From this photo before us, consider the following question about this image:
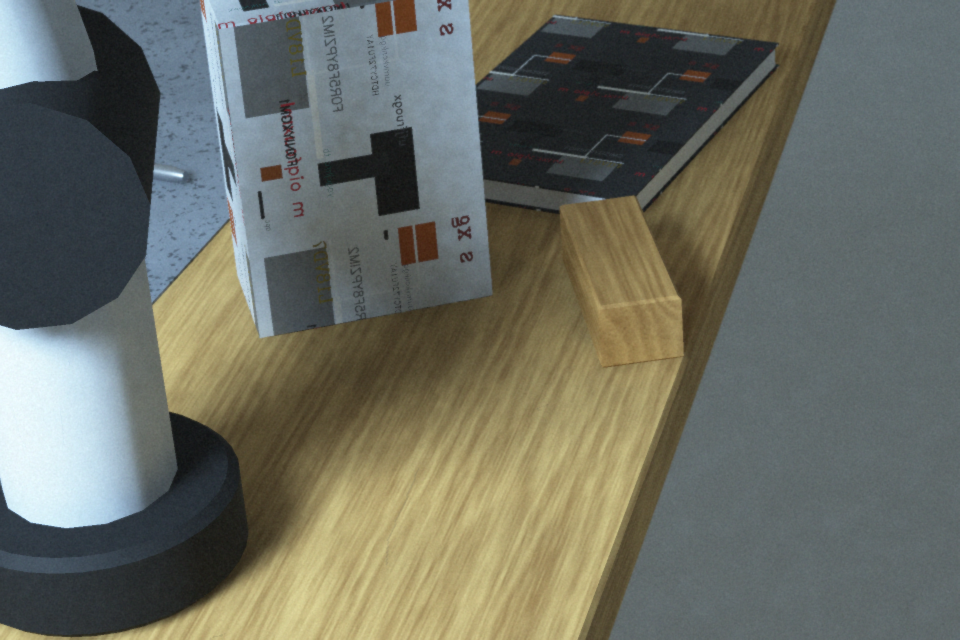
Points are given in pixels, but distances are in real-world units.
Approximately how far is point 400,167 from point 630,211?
108 millimetres

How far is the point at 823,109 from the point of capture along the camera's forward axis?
3137 millimetres

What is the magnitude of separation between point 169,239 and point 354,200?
0.463ft

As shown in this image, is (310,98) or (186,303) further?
(186,303)

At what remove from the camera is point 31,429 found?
3.073ft

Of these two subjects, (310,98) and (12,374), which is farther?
(310,98)

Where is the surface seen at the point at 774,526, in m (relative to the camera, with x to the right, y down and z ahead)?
(0.267, 0.187, 2.379)

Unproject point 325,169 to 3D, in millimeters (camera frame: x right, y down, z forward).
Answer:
(-65, -64, 1106)

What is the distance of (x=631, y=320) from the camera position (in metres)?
1.084

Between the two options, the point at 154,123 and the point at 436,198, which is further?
the point at 436,198

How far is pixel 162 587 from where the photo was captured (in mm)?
950

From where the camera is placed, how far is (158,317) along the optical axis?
3.810ft

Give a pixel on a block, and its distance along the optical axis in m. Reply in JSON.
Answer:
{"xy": [621, 282], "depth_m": 1.095}

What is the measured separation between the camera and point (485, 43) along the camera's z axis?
55.08 inches

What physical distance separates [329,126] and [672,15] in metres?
0.366

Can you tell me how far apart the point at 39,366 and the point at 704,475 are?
1.588 metres

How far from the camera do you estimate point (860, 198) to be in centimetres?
292.9

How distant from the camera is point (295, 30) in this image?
1.074m
